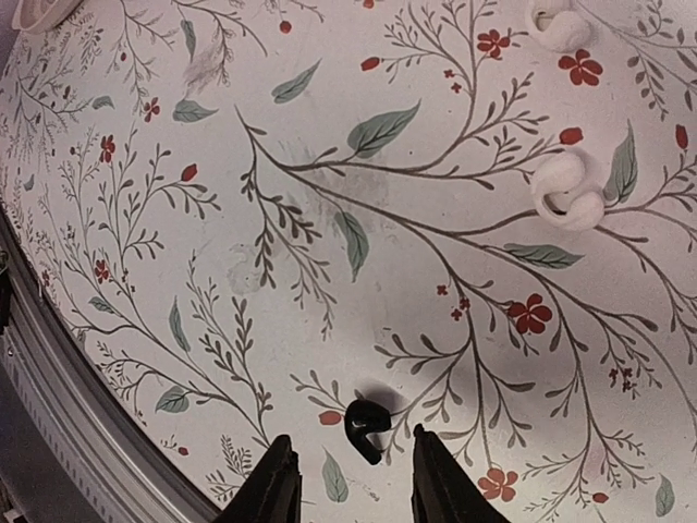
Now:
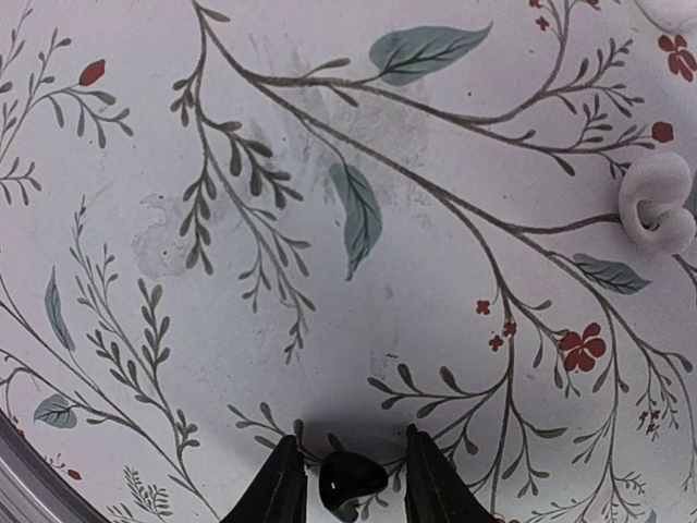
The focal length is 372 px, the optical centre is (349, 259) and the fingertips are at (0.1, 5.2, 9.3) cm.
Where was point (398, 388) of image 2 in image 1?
[394, 352]
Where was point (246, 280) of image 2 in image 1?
[295, 289]
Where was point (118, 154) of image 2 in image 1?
[213, 222]
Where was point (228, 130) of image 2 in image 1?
[275, 201]
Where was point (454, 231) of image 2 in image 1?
[413, 242]
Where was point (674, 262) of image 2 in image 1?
[604, 236]
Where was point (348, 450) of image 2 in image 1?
[369, 401]
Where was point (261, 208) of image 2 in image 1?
[300, 245]
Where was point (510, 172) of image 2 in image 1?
[445, 197]
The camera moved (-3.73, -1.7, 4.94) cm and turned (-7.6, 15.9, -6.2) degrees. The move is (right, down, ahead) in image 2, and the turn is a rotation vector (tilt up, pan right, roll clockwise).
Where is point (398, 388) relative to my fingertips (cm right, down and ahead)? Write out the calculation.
Same point in image 1: (394, 352)
Lens distortion: small
Without the rotation = (394, 352) rotated by (7.6, -15.9, 6.2) degrees = (283, 300)
Disparity in x = 283 - 398 = -115 px
Pixels from centre = 283 - 349 = -66 px
Depth = (focal length · move right - pixels from centre · move ahead) / disparity = (372 · (-3.73) - (-66) · 4.94) / (-115) = (-1387.56 - (-326.04)) / (-115) = -1061.52 / (-115) = 9.2 cm
Right of the camera ≈ 1.3 cm
Down from the camera ≈ 3.4 cm
From the fingertips = (right, down, depth) - fingertips = (1.3, 3.4, 9.2) - (0.1, 5.2, 9.3) = (1.2, -1.8, -0.1) cm
Between the fingers? maybe
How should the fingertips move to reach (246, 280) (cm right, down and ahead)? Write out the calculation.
Same point in image 1: (295, 289)
Lens distortion: small
Without the rotation = (295, 289) rotated by (7.6, -15.9, 6.2) degrees = (182, 227)
Disparity in x = 182 - 246 = -64 px
Pixels from centre = 182 - 349 = -167 px
Depth = (focal length · move right - pixels from centre · move ahead) / disparity = (372 · (-3.73) - (-167) · 4.94) / (-64) = (-1387.56 - (-824.98)) / (-64) = -562.58 / (-64) = 8.8 cm
Right of the camera = (x - centre x) · depth / focal length = (246 - 349) · 8.8 / 372 = -2.4 cm
Down from the camera = (y - centre y) · depth / focal length = (280 - 259) · 8.8 / 372 = 0.5 cm
From the fingertips = (right, down, depth) - fingertips = (-2.4, 0.5, 8.8) - (0.1, 5.2, 9.3) = (-2.5, -4.7, -0.5) cm
Between the fingers? no
